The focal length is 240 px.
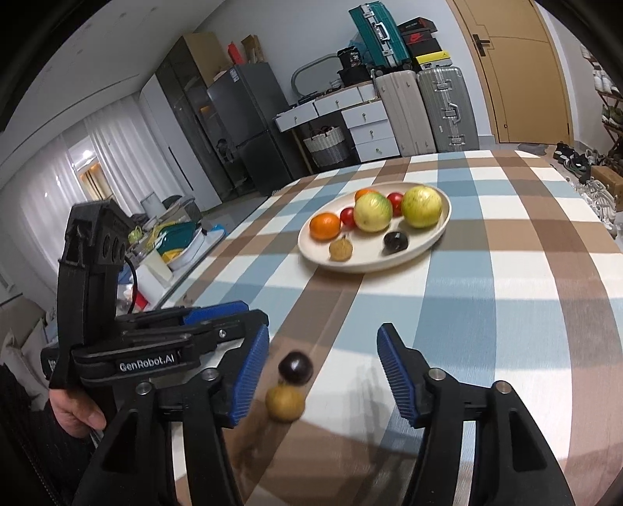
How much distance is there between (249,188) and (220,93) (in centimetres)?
125.2

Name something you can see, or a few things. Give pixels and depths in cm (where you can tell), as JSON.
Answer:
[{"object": "loose dark fruit", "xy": [296, 368], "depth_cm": 16.7}, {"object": "loose brown fruit", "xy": [284, 403], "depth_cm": 14.1}, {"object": "cream plate", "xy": [308, 253]}]

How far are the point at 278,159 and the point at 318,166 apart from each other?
0.404 m

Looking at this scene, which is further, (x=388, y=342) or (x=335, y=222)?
(x=335, y=222)

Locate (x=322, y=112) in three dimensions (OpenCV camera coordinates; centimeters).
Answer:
(-0.2, -128.4, 164.7)

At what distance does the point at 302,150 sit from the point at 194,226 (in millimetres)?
1602

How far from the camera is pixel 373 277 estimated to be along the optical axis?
9.46 inches

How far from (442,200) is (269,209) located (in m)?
0.410

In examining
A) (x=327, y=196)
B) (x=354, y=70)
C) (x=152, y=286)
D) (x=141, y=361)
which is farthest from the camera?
(x=354, y=70)

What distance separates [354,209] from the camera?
285mm

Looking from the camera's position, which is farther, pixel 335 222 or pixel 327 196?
pixel 327 196

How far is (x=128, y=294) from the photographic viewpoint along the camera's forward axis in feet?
2.177

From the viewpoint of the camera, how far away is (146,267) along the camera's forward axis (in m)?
0.635

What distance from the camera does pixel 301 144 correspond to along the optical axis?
80.34 inches

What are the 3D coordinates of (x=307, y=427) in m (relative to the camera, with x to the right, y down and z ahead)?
(-0.011, 0.112, 0.144)

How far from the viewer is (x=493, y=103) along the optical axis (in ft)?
4.234

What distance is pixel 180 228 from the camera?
2.766 ft

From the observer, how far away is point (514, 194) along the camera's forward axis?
249 millimetres
